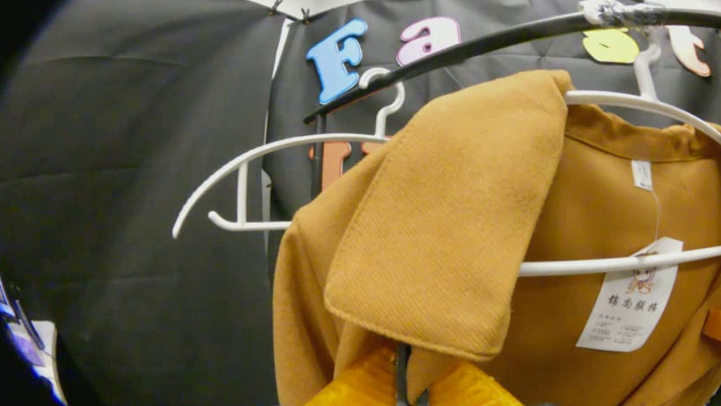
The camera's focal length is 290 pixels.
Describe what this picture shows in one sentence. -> A mustard-brown garment with a wide collar and a paper tag hangs on a white hanger from a black rail, next to an empty white hanger, in front of a black cloth backdrop with colorful letters.
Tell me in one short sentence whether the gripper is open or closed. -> The gripper's yellow fingers at the bottom edge are only partly in view, so I can't tell for sure whether it is open or closed.
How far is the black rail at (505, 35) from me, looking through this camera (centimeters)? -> Approximately 15 centimetres
